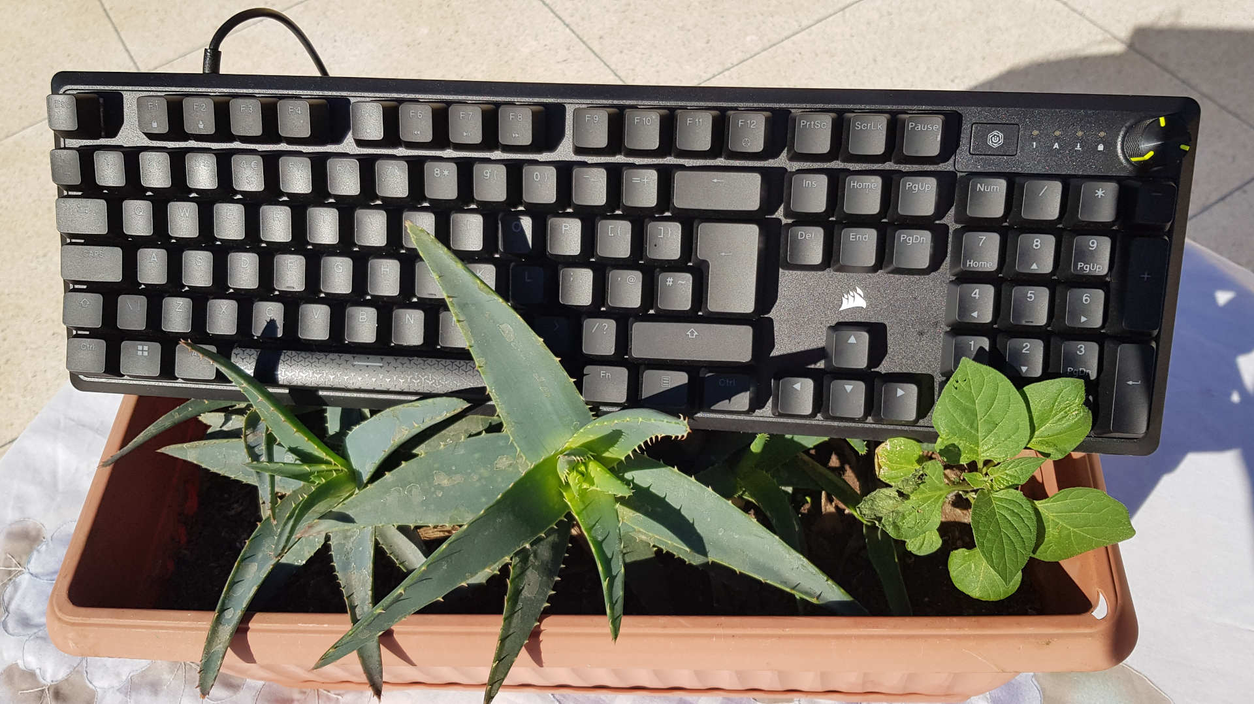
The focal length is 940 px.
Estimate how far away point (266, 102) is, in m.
0.37
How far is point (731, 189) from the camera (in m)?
0.37
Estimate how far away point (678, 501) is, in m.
0.34
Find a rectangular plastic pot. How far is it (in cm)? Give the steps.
Pixel: (575, 645)
Edge pixels: (63, 585), (1124, 653)
Size in the image = √((1124 - 63)² + (653 - 585)²) = 1063 px
Real size ≈ 40.3 cm
Depth = focal length × real size / size in the image = 940 × 40.3 / 1063 = 35.6 cm
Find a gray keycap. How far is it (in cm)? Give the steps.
Pixel: (692, 342)
Edge pixels: (631, 339), (752, 344)
Size in the image = √((752 - 631)² + (344 - 339)²) = 121 px
Real size ≈ 4.9 cm
Depth = focal length × real size / size in the image = 940 × 4.9 / 121 = 38.1 cm
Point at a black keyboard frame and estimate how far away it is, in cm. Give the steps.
Pixel: (710, 98)
Edge pixels: (61, 142), (1184, 238)
Size in the image = √((1184 - 61)² + (238 - 142)²) = 1127 px
Real size ≈ 44.7 cm
Depth = focal length × real size / size in the image = 940 × 44.7 / 1127 = 37.3 cm
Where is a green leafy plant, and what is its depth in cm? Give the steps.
Pixel: (993, 480)
Edge pixels: (870, 492), (1126, 510)
Size in the image = √((1126 - 870)² + (510 - 492)²) = 257 px
Real size ≈ 9.5 cm
Depth = focal length × real size / size in the image = 940 × 9.5 / 257 = 34.7 cm
